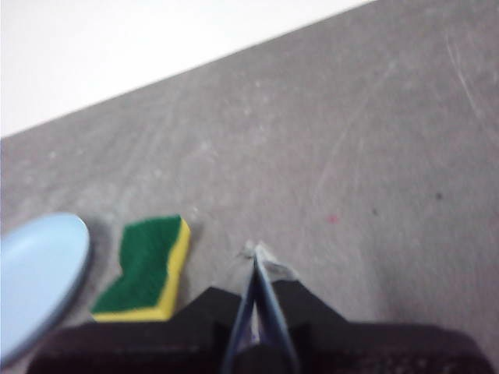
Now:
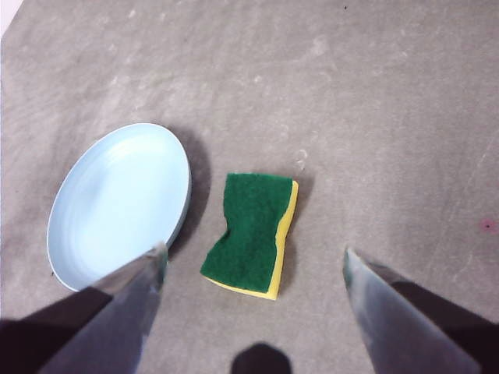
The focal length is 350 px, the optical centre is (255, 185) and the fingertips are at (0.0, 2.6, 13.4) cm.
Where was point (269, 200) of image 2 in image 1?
[160, 236]
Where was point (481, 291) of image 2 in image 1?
[336, 262]
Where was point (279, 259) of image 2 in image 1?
[170, 282]
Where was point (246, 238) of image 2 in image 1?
[139, 270]
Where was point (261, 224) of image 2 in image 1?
[153, 255]
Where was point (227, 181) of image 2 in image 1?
[124, 234]
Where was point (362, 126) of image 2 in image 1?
[239, 183]
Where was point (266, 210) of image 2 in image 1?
[157, 244]
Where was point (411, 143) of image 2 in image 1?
[274, 185]
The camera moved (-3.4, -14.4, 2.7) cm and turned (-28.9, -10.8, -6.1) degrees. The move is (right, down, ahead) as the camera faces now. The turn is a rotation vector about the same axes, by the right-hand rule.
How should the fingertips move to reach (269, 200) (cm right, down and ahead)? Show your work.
Match in image 1: (160, 236)
Lens distortion: small
With the camera's turn undone = (160, 236) rotated by (28.9, 10.8, 6.1) degrees = (231, 47)
Disparity in y = 47 − 200 = -153 px
Pixels from centre = 47 − 185 = -138 px
Depth = (focal length × move down − pixels from centre × move ahead) ÷ disparity = (350 × (-14.4) − (-138) × 2.7) ÷ (-153) = (-5040 − (-372.6)) ÷ (-153) = -4667.4 ÷ (-153) = 30.5 cm
Right of the camera = (x − centre x) × depth ÷ focal length = (269 − 255) × 30.5 ÷ 350 = 1.2 cm
Down from the camera = (y − centre y) × depth ÷ focal length = (200 − 185) × 30.5 ÷ 350 = 1.3 cm
Offset = (right, down, depth) − fingertips = (1.2, 1.3, 30.5) − (0.0, 2.6, 13.4) = (1.2, -1.3, 17.1) cm
Between the fingers? no
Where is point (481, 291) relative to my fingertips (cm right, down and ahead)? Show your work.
Match in image 1: (336, 262)
Lens distortion: small
With the camera's turn undone = (336, 262) rotated by (28.9, 10.8, 6.1) degrees = (413, 93)
Disparity in y = 93 − 291 = -198 px
Pixels from centre = 93 − 185 = -92 px
Depth = (focal length × move down − pixels from centre × move ahead) ÷ disparity = (350 × (-14.4) − (-92) × 2.7) ÷ (-198) = (-5040 − (-248.4)) ÷ (-198) = -4791.6 ÷ (-198) = 24.2 cm
Right of the camera ≈ 15.5 cm
Down from the camera ≈ 7.2 cm
Offset = (right, down, depth) − fingertips = (15.5, 7.2, 24.2) − (0.0, 2.6, 13.4) = (15.5, 4.6, 10.8) cm
Between the fingers? no
